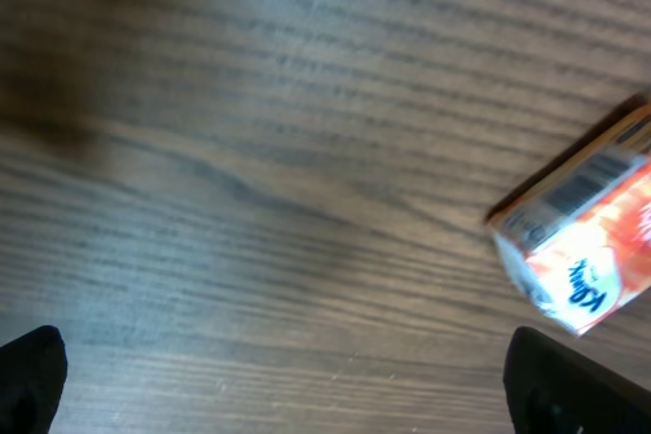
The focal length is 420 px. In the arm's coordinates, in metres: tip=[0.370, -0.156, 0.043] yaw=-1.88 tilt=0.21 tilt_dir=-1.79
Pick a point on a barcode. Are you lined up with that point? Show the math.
Barcode: at (599, 174)
Spot straight below the gripper: (242, 238)
Offset right in the image: about 0.118 m
Offset up in the image: about 0.023 m
Image right, in the arm's axes = (cos(yaw), sin(yaw)) = (cos(-1.88), sin(-1.88)) = (-0.304, -0.953)
Image up, in the arm's axes = (-sin(yaw), cos(yaw)) = (0.953, -0.304)
Move = offset right * image right + offset up * image up = 0.118 * (-0.304, -0.953) + 0.023 * (0.953, -0.304) = (-0.014, -0.119) m
Goal = tip + move = (0.370, -0.156) + (-0.014, -0.119) = (0.356, -0.275) m
Length of the move = sqrt((-0.014)^2 + (-0.119)^2) = 0.120 m
Lined up (within 0.02 m)? 0.120 >= 0.02, so no
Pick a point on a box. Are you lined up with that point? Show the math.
Box: at (590, 224)
Spot straight below the gripper: (242, 238)
Offset right in the image: about 0.110 m
Offset up in the image: about 0.009 m
Image right, in the arm's axes = (cos(yaw), sin(yaw)) = (cos(-1.88), sin(-1.88)) = (-0.304, -0.953)
Image up, in the arm's axes = (-sin(yaw), cos(yaw)) = (0.953, -0.304)
Move = offset right * image right + offset up * image up = 0.110 * (-0.304, -0.953) + 0.009 * (0.953, -0.304) = (-0.025, -0.108) m
Goal = tip + move = (0.370, -0.156) + (-0.025, -0.108) = (0.345, -0.264) m
Length of the move = sqrt((-0.025)^2 + (-0.108)^2) = 0.111 m
Lined up (within 0.02 m)? 0.111 >= 0.02, so no
